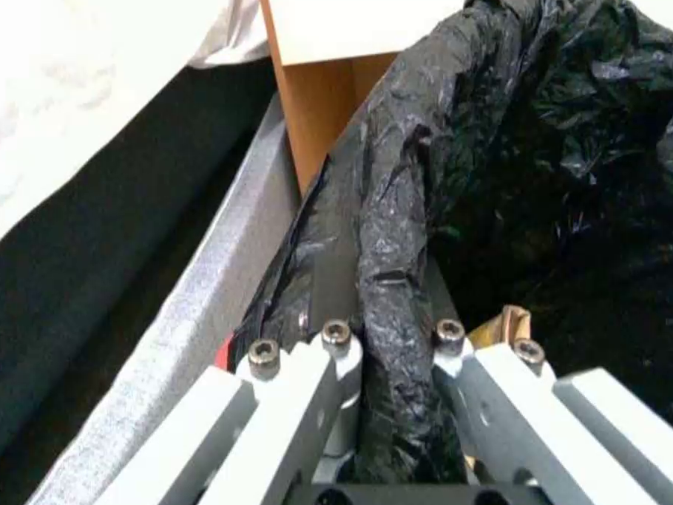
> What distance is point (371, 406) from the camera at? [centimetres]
9.2
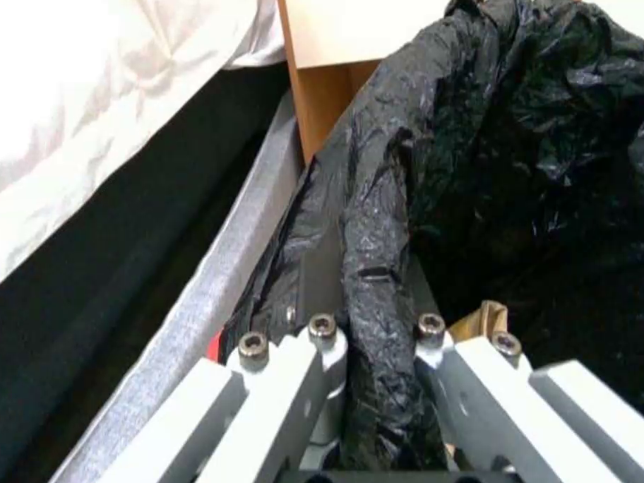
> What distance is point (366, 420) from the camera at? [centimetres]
9.0
